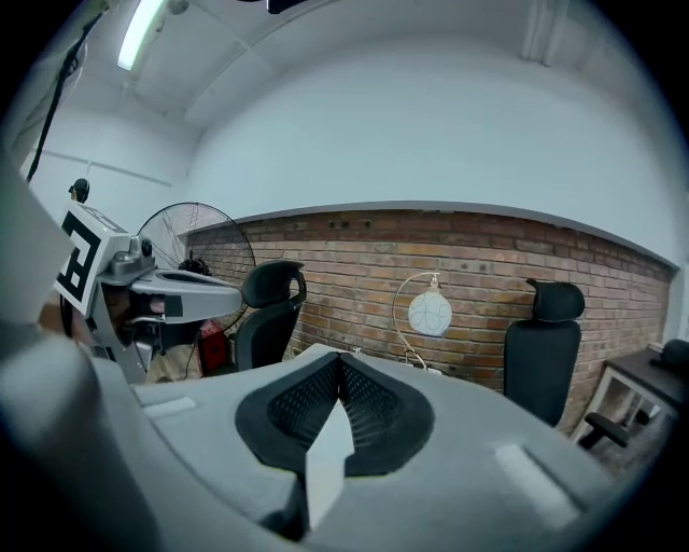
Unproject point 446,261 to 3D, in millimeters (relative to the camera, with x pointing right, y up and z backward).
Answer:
(448, 53, -641)

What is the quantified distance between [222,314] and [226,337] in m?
1.475

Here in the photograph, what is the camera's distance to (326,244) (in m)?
0.858

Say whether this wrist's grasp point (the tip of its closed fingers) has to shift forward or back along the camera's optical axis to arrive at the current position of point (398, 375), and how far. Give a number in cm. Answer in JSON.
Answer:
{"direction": "back", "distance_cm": 2.9}

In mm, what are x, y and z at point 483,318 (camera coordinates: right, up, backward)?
(614, -197, -570)

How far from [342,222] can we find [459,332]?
2.511ft

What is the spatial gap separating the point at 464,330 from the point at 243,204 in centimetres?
143.6

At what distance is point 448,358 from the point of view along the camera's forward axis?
620 mm

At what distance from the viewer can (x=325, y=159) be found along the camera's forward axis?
70.9cm

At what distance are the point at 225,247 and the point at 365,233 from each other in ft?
3.903

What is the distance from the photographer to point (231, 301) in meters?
0.141

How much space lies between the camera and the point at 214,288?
13.0 centimetres

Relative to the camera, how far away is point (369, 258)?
30.32 inches

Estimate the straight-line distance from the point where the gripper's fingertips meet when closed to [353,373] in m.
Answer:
0.023

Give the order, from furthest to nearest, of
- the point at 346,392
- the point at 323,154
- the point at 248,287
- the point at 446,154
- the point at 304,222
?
the point at 304,222 → the point at 323,154 → the point at 446,154 → the point at 248,287 → the point at 346,392

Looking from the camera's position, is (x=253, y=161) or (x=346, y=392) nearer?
(x=346, y=392)

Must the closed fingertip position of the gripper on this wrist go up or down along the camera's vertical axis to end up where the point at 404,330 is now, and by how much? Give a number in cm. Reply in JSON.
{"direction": "down", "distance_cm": 20.8}

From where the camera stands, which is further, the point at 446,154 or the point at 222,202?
the point at 222,202

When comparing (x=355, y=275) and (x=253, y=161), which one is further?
(x=253, y=161)

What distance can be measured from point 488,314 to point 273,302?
2.893 feet

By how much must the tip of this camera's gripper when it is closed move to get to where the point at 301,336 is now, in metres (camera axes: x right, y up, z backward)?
(-0.235, -0.318, -0.798)

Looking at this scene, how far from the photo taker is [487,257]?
57.0cm

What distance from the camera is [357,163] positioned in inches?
25.53

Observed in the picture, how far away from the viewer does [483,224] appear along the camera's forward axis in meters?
0.571

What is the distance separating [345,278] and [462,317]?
0.577 metres

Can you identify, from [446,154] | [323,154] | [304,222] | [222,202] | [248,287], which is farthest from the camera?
[222,202]

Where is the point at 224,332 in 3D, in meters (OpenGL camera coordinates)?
(-1.016, -0.505, -1.170)
